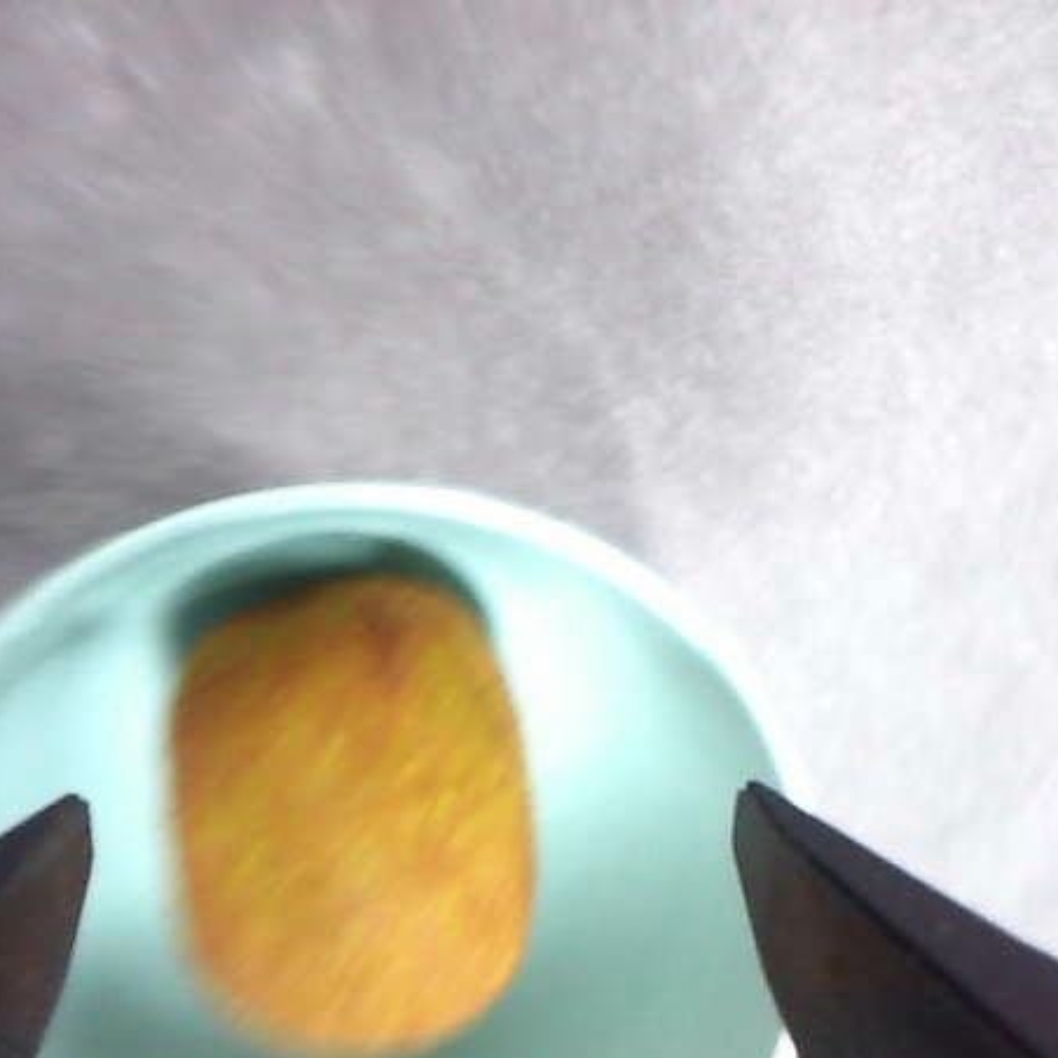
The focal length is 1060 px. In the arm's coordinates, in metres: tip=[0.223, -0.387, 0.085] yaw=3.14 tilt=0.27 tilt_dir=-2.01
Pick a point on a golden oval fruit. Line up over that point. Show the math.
Golden oval fruit: at (356, 808)
Going straight down, the gripper lands at: (407, 765)
Error right in the image ~ -0.007 m
Error up in the image ~ -0.006 m
Image right, in the arm's axes = (cos(yaw), sin(yaw)) = (cos(3.14), sin(3.14)) = (-1.000, 0.002)
Image up, in the arm's axes = (-sin(yaw), cos(yaw)) = (-0.002, -1.000)
Move = error right * image right + error up * image up = -0.007 * (-1.000, 0.002) + (-0.006) * (-0.002, -1.000) = (0.007, 0.006) m
Target = tip + move = (0.223, -0.387) + (0.007, 0.006) = (0.230, -0.381) m
Length of the move = sqrt(0.007**2 + 0.006**2) = 0.009 m
Lined up already (within 0.02 m)? 0.009 < 0.02, so yes
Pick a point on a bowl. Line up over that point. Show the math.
Bowl: at (658, 939)
Going straight down, the gripper lands at: (407, 765)
Error right in the image ~ 0.050 m
Error up in the image ~ -0.048 m
Image right, in the arm's axes = (cos(yaw), sin(yaw)) = (cos(3.14), sin(3.14)) = (-1.000, 0.002)
Image up, in the arm's axes = (-sin(yaw), cos(yaw)) = (-0.002, -1.000)
Move = error right * image right + error up * image up = 0.050 * (-1.000, 0.002) + (-0.048) * (-0.002, -1.000) = (-0.050, 0.048) m
Target = tip + move = (0.223, -0.387) + (-0.050, 0.048) = (0.173, -0.339) m
Length of the move = sqrt((-0.050)**2 + 0.048**2) = 0.069 m
Lined up already (within 0.02 m)? 0.069 >= 0.02, so no
